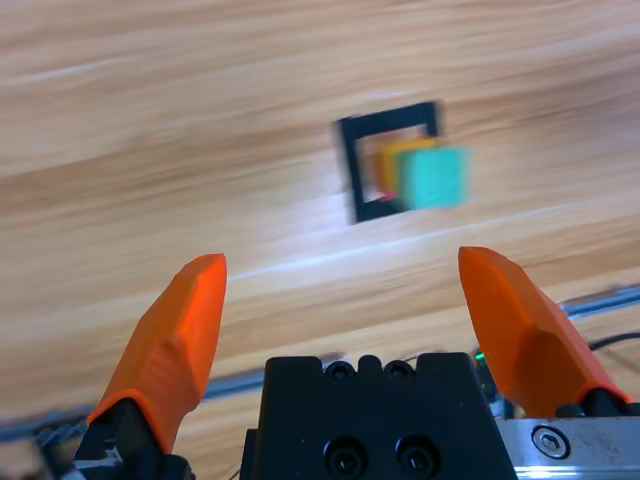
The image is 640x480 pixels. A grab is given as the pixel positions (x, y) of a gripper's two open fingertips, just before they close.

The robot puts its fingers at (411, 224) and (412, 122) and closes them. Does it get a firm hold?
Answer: Yes

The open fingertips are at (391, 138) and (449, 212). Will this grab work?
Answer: Yes

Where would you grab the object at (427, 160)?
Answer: [[390, 212], [458, 139]]

